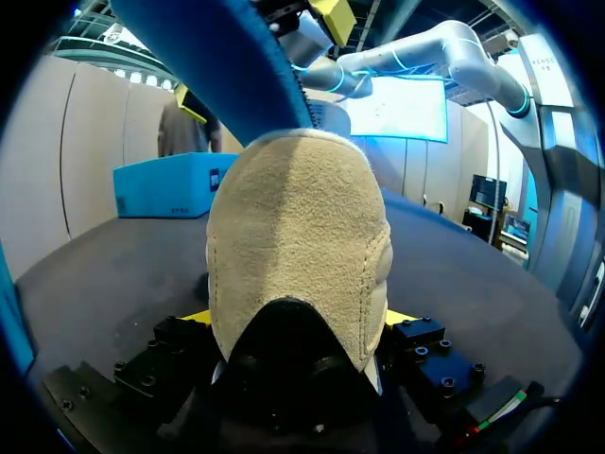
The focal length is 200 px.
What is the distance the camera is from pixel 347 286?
6.0 centimetres

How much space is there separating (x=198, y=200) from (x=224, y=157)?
183mm

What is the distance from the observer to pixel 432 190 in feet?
6.294

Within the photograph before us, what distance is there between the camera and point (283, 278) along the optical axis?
5.9cm

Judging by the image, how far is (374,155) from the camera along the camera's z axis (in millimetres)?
2028

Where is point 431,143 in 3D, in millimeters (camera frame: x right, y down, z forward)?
(1472, -997, 1734)

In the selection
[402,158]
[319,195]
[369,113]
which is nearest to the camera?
[319,195]

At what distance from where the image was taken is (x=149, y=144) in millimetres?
1550

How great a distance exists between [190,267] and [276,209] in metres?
0.198

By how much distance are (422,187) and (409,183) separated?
154 millimetres

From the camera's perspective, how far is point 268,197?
0.061 meters

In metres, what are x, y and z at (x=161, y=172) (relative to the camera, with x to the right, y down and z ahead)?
(-0.308, -0.132, 0.351)

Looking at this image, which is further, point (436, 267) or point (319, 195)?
point (436, 267)

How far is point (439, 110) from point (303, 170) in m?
1.906

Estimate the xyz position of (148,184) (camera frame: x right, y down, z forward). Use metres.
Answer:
(-0.355, -0.111, 0.361)

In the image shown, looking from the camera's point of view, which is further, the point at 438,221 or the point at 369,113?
the point at 369,113

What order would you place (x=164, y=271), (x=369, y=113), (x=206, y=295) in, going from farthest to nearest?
(x=369, y=113) > (x=164, y=271) > (x=206, y=295)

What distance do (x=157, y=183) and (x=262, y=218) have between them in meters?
0.445

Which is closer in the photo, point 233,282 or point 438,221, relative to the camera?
point 233,282

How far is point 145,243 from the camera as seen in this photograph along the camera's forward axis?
258 mm

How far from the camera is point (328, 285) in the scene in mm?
59

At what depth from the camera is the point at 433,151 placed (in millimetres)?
1767

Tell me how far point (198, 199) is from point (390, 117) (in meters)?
1.830
